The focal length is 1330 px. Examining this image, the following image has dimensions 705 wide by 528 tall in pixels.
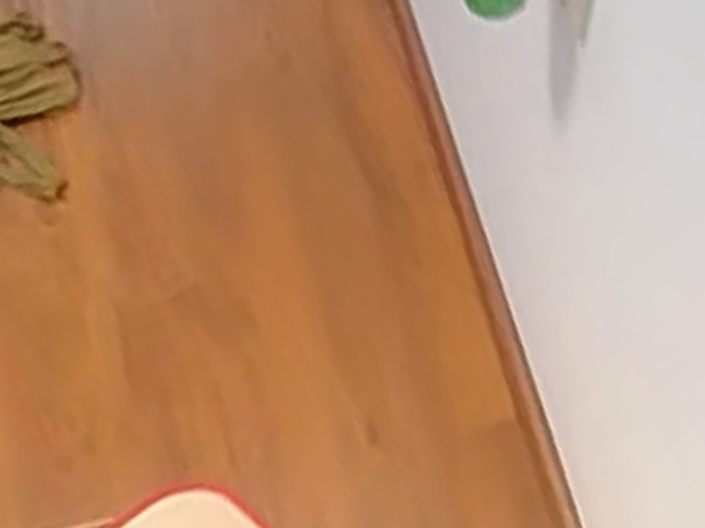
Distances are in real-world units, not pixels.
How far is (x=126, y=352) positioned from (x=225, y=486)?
0.615 ft

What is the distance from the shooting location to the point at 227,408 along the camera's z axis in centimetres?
144.3

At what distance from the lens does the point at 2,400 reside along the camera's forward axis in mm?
1457

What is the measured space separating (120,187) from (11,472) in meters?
0.339

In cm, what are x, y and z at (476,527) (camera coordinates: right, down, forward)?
(12.9, 27.6, 138.6)

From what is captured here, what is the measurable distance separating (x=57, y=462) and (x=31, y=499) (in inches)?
1.81

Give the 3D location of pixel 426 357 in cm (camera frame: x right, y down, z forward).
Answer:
(8.1, 10.3, 146.2)

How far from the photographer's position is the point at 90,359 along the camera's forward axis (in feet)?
4.814

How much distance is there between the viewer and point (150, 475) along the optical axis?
1.424 m

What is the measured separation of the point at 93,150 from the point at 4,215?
124 millimetres

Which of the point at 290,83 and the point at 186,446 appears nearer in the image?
the point at 186,446

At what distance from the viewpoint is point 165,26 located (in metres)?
1.610

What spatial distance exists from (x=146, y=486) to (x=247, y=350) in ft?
0.588

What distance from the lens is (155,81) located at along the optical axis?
1581 millimetres

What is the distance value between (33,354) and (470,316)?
47.2 cm

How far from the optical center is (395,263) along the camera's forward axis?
4.936ft

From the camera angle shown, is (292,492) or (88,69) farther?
(88,69)

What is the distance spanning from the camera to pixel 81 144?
5.090 feet

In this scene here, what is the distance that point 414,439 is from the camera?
1427mm

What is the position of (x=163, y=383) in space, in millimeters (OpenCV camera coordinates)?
(-201, 128, 1458)
